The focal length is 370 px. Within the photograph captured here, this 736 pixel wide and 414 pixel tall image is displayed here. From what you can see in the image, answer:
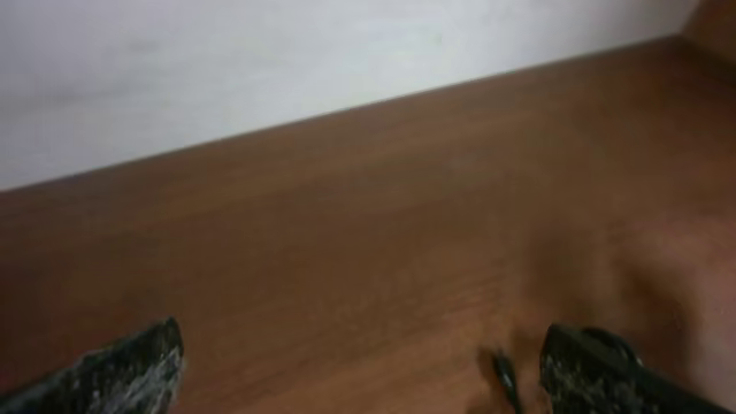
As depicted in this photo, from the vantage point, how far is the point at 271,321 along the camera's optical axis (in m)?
0.426

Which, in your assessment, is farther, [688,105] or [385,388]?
[688,105]

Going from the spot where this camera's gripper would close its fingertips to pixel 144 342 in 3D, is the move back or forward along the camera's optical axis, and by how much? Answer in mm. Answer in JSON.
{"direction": "back", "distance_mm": 17}

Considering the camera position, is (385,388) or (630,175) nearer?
(385,388)

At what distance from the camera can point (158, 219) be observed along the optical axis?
0.531m

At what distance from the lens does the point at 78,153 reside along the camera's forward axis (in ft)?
1.825

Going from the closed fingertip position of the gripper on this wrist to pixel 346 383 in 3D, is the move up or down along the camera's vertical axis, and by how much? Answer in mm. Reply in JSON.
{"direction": "down", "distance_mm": 146}

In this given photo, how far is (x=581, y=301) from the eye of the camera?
1.440 ft

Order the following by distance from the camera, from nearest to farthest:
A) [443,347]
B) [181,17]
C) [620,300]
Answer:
[443,347] → [620,300] → [181,17]

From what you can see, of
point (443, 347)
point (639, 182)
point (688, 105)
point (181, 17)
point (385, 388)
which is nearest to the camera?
point (385, 388)

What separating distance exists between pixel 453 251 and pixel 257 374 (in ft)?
0.903

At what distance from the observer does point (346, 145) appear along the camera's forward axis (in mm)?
636

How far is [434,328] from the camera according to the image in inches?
16.49

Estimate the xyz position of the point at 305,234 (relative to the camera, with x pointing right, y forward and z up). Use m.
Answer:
(-0.087, 0.511, -0.036)

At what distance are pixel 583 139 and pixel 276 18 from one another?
0.537m

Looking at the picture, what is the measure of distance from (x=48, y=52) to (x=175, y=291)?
0.335m

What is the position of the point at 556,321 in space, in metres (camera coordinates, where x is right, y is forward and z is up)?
(0.213, 0.423, -0.129)

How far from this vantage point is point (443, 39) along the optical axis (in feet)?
2.118

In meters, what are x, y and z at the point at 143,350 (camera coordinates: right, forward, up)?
(-0.047, 0.077, -0.030)

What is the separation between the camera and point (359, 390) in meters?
0.376

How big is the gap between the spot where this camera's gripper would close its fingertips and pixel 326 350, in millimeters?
335

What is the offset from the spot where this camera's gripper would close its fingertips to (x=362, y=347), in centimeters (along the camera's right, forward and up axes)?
(-0.5, 31.0, -11.8)

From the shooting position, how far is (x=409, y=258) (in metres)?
0.483

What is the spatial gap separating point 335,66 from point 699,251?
581 mm

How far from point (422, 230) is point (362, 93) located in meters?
0.291

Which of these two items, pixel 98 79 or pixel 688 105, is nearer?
pixel 98 79

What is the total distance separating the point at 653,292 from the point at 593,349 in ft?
1.565
